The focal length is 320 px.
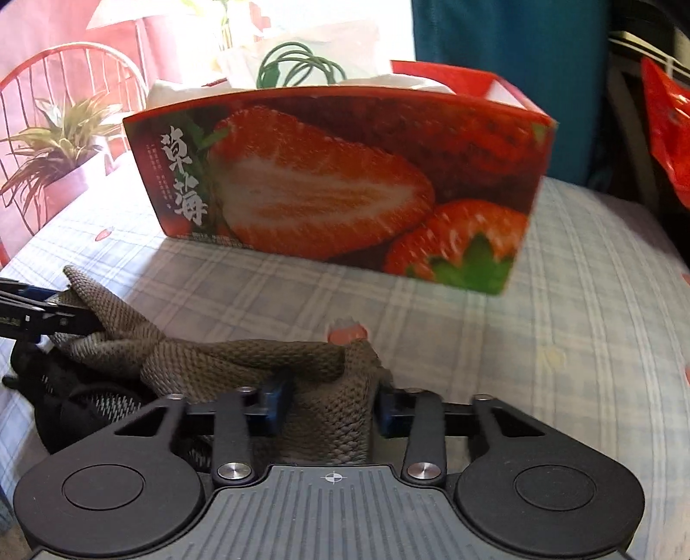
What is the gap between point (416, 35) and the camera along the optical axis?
31.8cm

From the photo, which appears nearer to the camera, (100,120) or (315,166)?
(315,166)

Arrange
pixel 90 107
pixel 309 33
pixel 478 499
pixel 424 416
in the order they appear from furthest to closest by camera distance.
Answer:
pixel 90 107, pixel 309 33, pixel 424 416, pixel 478 499

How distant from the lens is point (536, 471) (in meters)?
0.049

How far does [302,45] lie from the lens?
0.209 m

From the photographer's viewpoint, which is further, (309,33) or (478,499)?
(309,33)

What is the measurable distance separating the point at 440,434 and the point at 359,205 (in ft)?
0.509

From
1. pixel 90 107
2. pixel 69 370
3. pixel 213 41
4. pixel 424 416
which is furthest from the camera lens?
pixel 213 41

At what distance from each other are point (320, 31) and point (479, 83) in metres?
0.190

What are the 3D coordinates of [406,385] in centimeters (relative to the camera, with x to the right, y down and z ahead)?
(4.3, 4.7, 17.1)

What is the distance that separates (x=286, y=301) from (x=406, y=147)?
0.416 feet

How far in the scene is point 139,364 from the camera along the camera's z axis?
5.61 inches

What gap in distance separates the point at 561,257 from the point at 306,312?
0.749 feet

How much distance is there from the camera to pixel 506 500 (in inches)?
1.72

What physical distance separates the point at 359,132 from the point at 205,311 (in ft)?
0.517

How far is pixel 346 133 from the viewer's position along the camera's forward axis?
161 millimetres

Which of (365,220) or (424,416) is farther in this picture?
(365,220)

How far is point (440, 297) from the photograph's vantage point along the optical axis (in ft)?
0.698

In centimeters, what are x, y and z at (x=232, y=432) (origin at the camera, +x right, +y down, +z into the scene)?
(-2.3, 3.1, 7.0)

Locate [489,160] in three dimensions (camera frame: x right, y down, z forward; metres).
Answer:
(0.084, -0.074, 0.142)

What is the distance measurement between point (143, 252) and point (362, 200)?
0.224 metres

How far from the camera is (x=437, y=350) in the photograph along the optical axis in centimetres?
18.5

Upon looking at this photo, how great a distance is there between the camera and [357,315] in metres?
0.208
